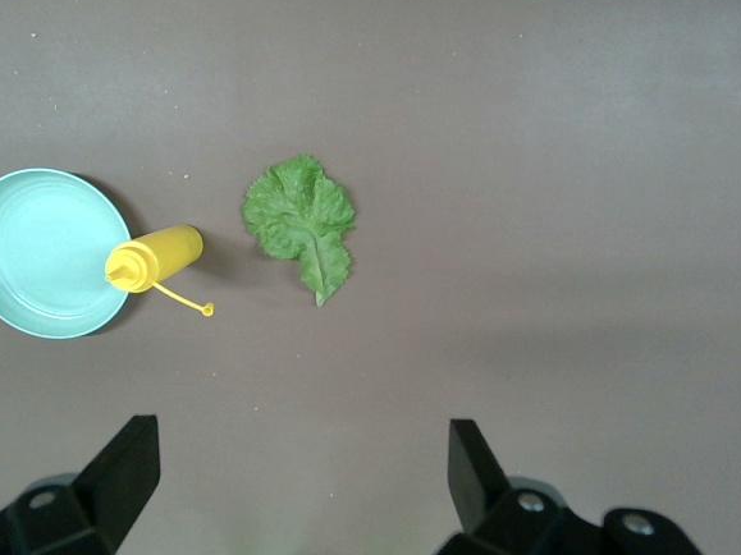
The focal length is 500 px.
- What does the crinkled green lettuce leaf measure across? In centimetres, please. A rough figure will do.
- Approximately 15 centimeters.
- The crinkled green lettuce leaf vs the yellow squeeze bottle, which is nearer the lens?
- the yellow squeeze bottle
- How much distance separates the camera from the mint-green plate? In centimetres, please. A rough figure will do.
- It's 58 centimeters away.
